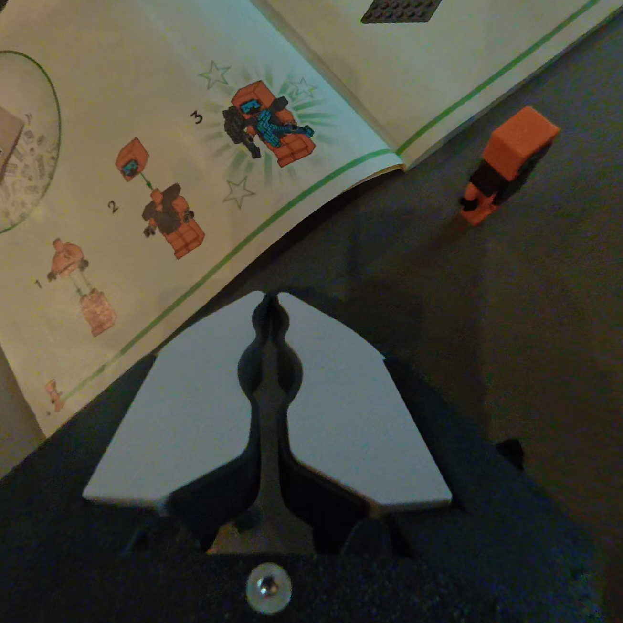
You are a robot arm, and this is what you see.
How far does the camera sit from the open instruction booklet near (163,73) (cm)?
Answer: 14.9 cm
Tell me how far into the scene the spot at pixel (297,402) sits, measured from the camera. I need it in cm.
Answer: 8.2 cm
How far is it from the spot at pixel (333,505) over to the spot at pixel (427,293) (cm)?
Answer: 10.1 cm
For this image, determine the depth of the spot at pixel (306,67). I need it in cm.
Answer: 15.9 cm
